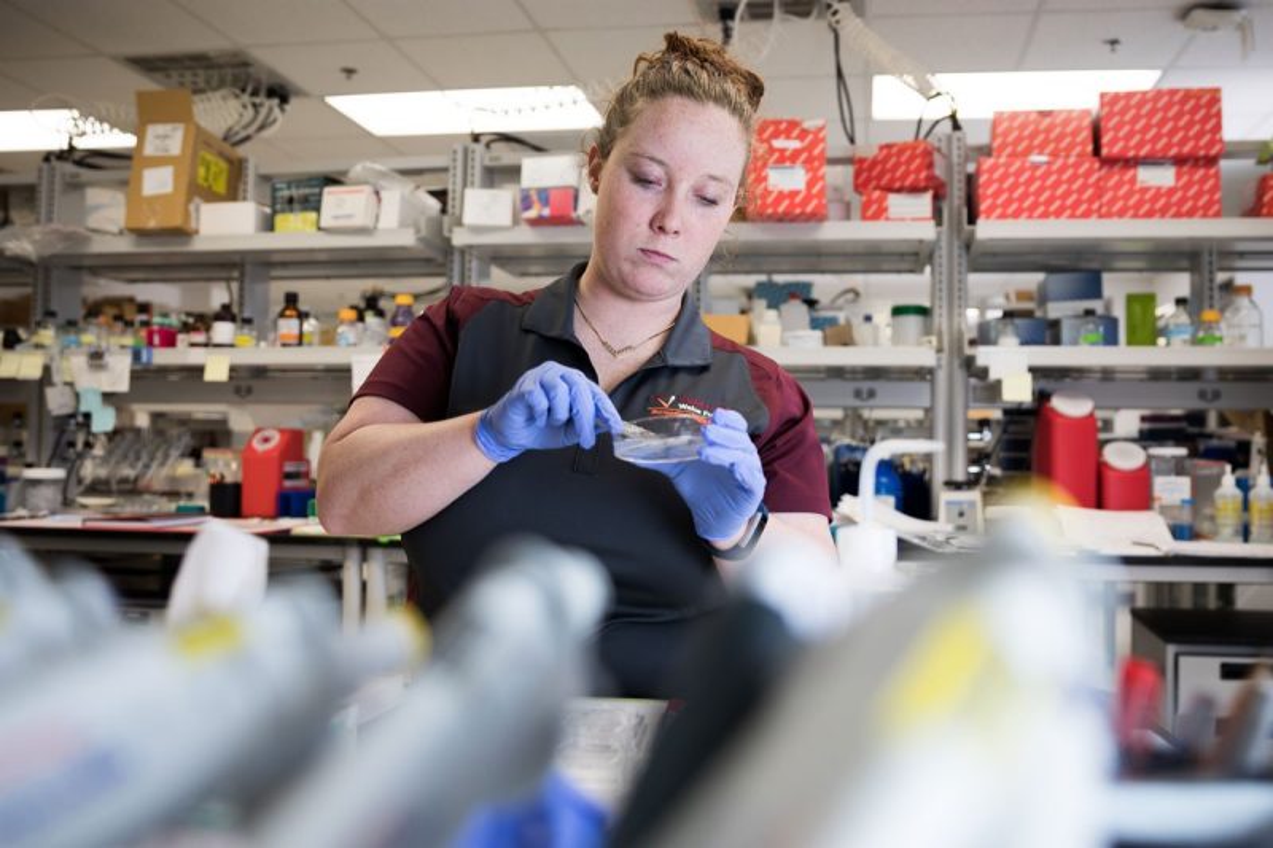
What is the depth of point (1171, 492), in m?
3.033
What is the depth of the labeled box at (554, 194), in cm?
319.9
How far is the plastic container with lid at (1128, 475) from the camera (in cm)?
300.4
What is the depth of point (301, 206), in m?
3.527
